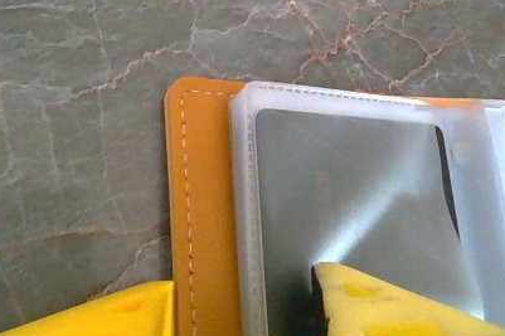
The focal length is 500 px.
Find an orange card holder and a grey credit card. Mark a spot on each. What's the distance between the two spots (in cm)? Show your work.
Orange card holder: pixel (203, 223), depth ≈ 9.9 cm
Grey credit card: pixel (350, 185), depth ≈ 11.0 cm
Gap across the image ≈ 3.2 cm
Depth gap = 11.0 - 9.9 = 1.1 cm
Total distance = sqrt(gap across the image^2 + depth gap^2) = sqrt(3.2^2 + 1.1^2) = 3.4 cm
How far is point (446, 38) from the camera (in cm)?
14.6
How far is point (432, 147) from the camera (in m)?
0.123
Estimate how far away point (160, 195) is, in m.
0.100
